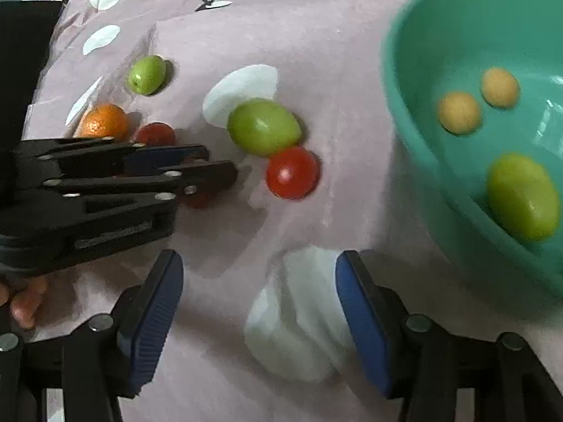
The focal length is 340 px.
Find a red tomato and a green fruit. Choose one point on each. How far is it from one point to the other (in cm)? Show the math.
Red tomato: pixel (294, 169), depth ≈ 17.8 cm
Green fruit: pixel (261, 127), depth ≈ 19.6 cm
Offset across the image ≈ 3.0 cm
Depth offset = 19.6 - 17.8 = 1.8 cm
Distance = sqrt(offset across the image^2 + depth offset^2) = sqrt(3.0^2 + 1.8^2) = 3.5 cm
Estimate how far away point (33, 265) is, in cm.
9.9
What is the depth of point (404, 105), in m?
0.107
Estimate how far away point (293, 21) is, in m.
0.276
